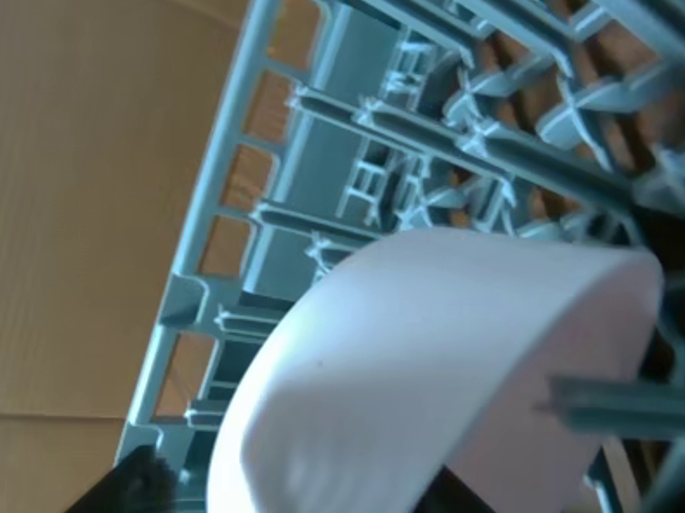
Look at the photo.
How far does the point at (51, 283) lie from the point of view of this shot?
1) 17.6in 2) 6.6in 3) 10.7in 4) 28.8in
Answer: 1
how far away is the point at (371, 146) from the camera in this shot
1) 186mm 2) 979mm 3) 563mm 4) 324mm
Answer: 4
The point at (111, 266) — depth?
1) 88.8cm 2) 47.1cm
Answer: 2
